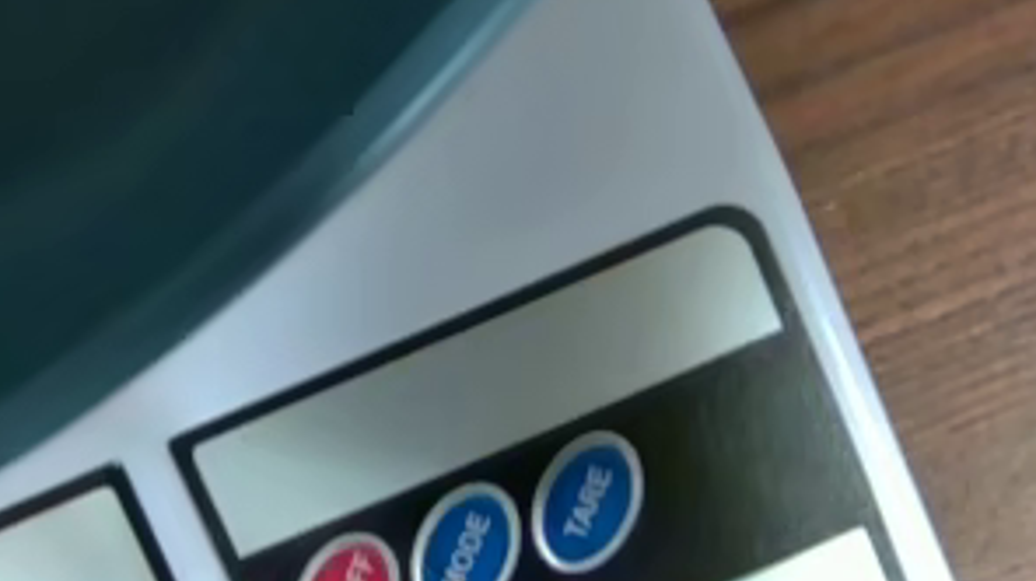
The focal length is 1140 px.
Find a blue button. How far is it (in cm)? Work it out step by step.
Location: (589, 484)
Edge pixels: (565, 572), (610, 436)
Size in pixels = √((610 - 565)² + (572 - 436)²) = 143 px
Physical size ≈ 1.6 cm
Distance = focal length · physical size / size in pixels = 1140 · 1.6 / 143 = 12.8 cm
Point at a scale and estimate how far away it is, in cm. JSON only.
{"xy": [512, 439], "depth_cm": 12.4}
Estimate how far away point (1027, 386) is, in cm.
14.1
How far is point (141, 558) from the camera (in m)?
0.126
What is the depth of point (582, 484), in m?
0.124
